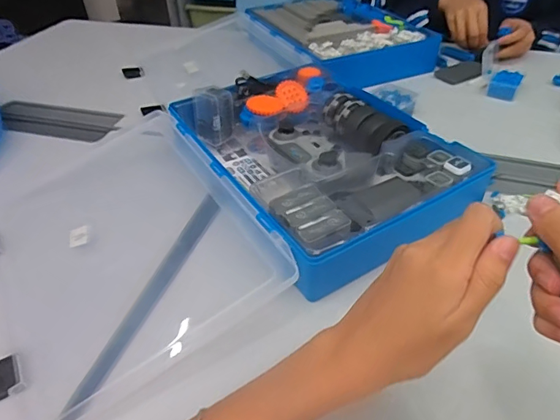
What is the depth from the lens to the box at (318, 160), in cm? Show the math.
Edge pixels: (236, 78), (376, 267)
True span across the view ≈ 30.7 cm
Apparent span = √((376 − 236)² + (267 − 78)²) = 235 px
Focal length ≈ 440 px
Depth = focal length × true span ÷ apparent span = 440 × 30.7 ÷ 235 = 57.5 cm
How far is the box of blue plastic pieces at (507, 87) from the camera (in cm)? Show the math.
Edge pixels: (508, 70), (500, 99)
True span across the view ≈ 5.4 cm
Apparent span = √((508 − 500)² + (99 − 70)²) = 30 px
Depth = focal length × true span ÷ apparent span = 440 × 5.4 ÷ 30 = 79.2 cm
